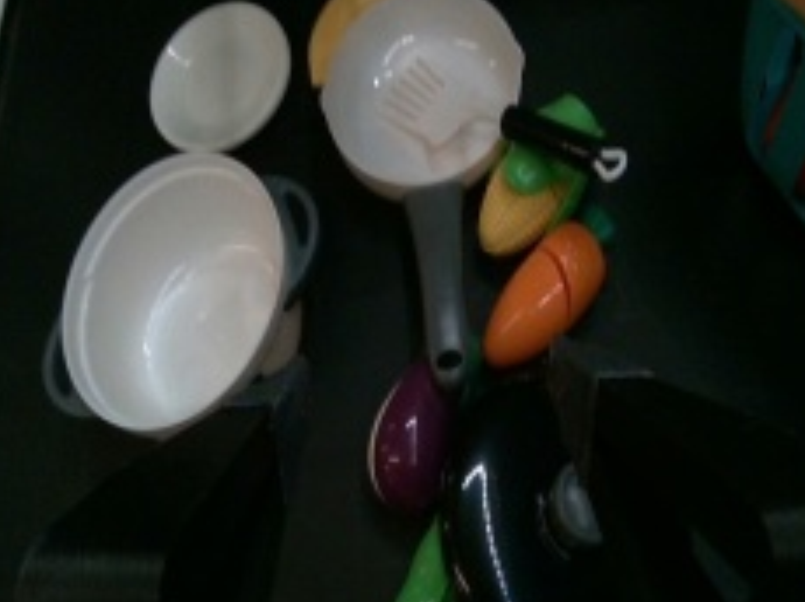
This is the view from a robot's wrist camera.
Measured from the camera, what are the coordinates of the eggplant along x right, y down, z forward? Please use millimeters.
(4, 48, 263)
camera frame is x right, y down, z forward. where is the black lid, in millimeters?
(58, 75, 230)
